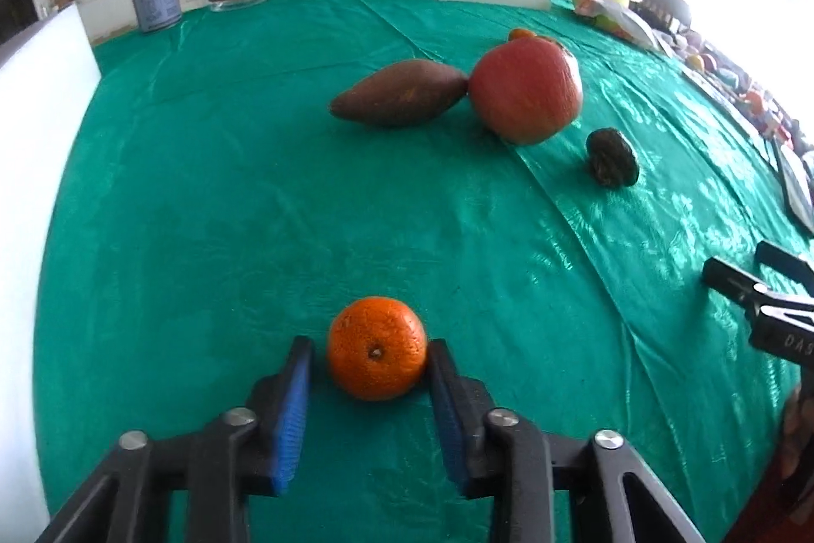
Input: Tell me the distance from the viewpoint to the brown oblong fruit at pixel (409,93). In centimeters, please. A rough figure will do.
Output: 19
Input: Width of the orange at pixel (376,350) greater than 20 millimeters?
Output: yes
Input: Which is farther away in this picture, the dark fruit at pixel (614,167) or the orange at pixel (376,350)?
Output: dark fruit
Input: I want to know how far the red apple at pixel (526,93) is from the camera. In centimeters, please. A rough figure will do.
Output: 16
